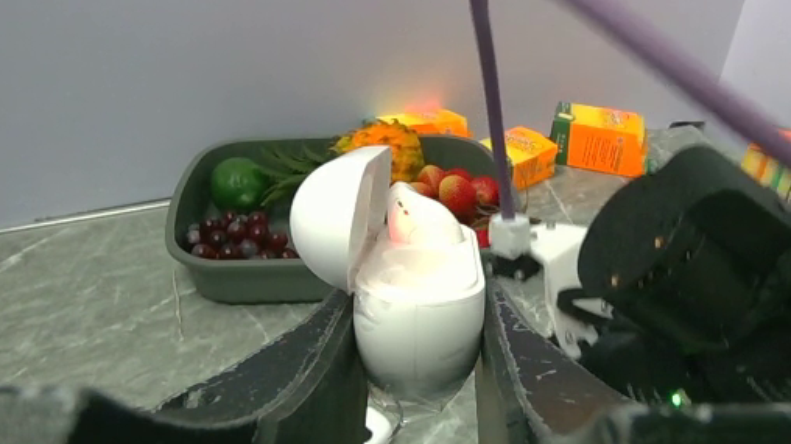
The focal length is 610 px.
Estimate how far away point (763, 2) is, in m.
0.915
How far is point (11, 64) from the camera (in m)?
0.606
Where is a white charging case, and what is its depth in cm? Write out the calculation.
Pixel: (414, 278)
Edges: (336, 158), (465, 379)
Size in the image = √((465 - 336)² + (379 - 158)²) = 256 px
Real size ≈ 4.9 cm
Depth = focal length · real size / size in the image = 610 · 4.9 / 256 = 11.7 cm
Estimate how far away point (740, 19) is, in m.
0.960
